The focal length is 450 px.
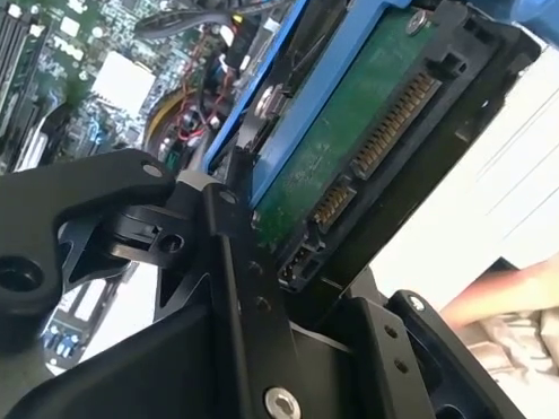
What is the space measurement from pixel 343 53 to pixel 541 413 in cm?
73.8

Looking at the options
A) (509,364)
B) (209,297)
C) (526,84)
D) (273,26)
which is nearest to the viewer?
(209,297)

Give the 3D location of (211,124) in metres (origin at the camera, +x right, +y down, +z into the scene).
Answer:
(-0.055, -0.068, 0.357)

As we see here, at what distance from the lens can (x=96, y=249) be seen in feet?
0.333

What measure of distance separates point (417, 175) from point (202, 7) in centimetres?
33.2

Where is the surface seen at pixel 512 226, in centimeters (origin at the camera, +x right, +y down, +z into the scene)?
(25.3, 1.8, 49.7)

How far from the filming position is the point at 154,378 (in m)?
0.065

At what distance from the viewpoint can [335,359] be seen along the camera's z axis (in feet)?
0.305

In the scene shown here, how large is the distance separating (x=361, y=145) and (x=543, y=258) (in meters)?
0.665

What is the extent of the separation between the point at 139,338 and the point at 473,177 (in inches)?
17.97

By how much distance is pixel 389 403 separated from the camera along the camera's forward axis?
0.260 ft

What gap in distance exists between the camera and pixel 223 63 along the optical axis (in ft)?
1.127

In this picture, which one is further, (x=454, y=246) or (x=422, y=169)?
(x=454, y=246)

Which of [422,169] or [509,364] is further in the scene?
[509,364]

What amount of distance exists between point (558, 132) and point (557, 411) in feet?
1.481

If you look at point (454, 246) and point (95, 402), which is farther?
point (454, 246)

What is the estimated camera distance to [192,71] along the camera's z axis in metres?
0.391

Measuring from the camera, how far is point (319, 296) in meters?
0.113

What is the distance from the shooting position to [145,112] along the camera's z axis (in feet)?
1.335

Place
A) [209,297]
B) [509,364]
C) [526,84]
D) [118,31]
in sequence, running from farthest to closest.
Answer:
[509,364] → [526,84] → [118,31] → [209,297]

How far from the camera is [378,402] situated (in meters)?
0.081

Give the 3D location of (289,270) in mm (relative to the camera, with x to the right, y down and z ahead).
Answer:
(2, 15, 113)

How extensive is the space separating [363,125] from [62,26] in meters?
0.364
